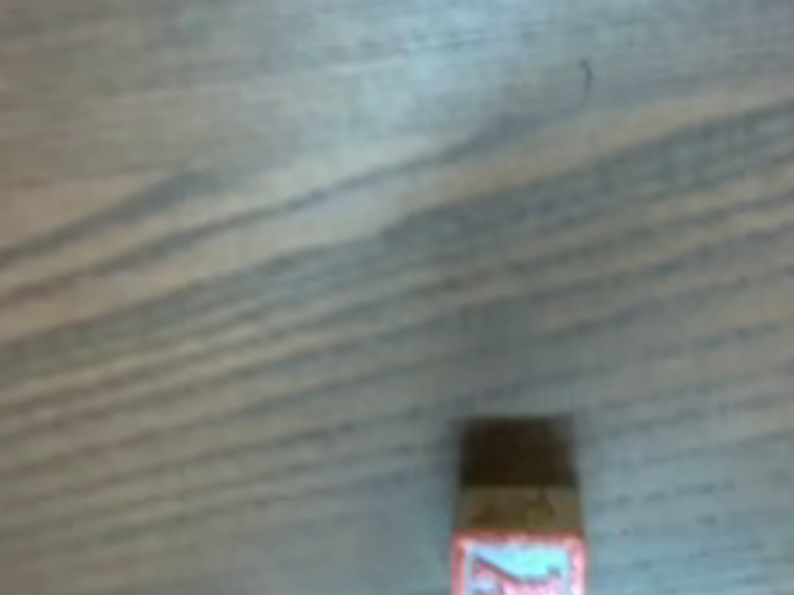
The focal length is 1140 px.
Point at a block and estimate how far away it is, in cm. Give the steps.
Location: (522, 544)
Edges: (452, 572), (585, 572)
Span in the image = 585 - 452 = 133 px
Real span ≈ 2.9 cm
Distance = focal length · real span / span in the image = 1140 · 2.9 / 133 = 24.9 cm
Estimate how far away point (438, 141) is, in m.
0.253
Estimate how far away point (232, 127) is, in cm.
25.7
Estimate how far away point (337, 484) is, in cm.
28.2
